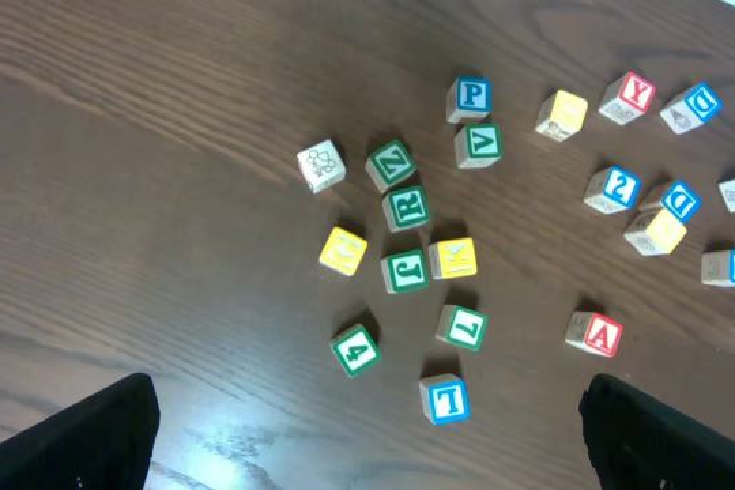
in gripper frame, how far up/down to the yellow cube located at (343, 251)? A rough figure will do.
Shift 9 cm down.
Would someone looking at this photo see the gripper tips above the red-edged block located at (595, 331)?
No.
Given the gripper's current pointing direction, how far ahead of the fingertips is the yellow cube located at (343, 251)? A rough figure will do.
That'd be 24 cm.
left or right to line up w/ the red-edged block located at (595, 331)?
right
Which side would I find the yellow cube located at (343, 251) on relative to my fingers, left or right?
Hmm, left.
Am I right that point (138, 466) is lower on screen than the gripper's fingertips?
Yes.
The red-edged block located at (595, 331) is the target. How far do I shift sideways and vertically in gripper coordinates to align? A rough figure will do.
Shift 19 cm right and 16 cm down.
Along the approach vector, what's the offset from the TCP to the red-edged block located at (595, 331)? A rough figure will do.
Around 23 cm forward.
